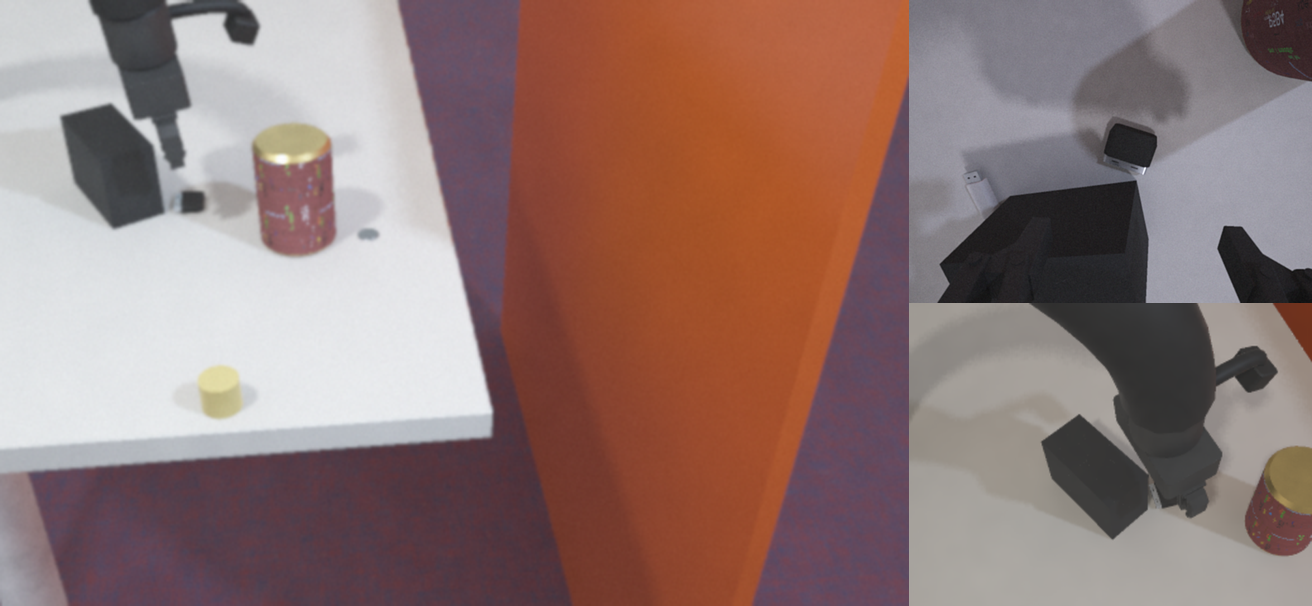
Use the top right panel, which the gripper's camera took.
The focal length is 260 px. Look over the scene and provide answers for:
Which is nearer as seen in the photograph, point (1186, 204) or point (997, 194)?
point (1186, 204)

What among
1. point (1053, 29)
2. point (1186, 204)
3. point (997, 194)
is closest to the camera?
point (1053, 29)

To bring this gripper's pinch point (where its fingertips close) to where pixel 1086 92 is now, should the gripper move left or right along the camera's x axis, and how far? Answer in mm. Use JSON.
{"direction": "left", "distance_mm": 28}

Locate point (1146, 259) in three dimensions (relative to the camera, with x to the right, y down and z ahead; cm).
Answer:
(2.6, 7.9, 18.9)

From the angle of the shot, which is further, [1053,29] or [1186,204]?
[1186,204]

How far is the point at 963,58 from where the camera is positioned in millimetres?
188

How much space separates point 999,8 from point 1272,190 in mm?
225

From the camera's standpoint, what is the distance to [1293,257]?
199mm

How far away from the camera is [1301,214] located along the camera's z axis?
0.610 feet

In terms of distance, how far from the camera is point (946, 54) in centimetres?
18.9

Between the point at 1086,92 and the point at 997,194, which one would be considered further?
the point at 997,194

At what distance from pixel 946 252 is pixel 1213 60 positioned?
29.6cm

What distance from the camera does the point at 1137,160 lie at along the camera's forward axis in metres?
0.18

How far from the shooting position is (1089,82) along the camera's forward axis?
0.586 feet

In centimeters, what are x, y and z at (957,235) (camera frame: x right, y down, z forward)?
(-14.8, 8.1, 25.1)

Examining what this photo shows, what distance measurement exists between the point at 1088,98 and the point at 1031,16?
0.06 metres

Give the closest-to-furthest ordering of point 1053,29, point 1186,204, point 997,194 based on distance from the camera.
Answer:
point 1053,29 < point 1186,204 < point 997,194

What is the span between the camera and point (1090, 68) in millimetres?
175

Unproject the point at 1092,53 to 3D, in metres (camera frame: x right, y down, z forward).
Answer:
(-0.012, -0.064, 0.172)

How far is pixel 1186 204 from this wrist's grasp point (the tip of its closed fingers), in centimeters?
9.5

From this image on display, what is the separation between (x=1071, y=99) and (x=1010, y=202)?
0.10m

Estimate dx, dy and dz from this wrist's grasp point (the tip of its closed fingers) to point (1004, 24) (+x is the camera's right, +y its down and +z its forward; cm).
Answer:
(-8.3, -12.2, 5.9)

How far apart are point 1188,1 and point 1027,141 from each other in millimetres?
146

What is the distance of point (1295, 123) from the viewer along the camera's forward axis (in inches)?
6.53

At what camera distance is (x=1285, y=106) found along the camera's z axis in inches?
6.43

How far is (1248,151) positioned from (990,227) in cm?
18.5
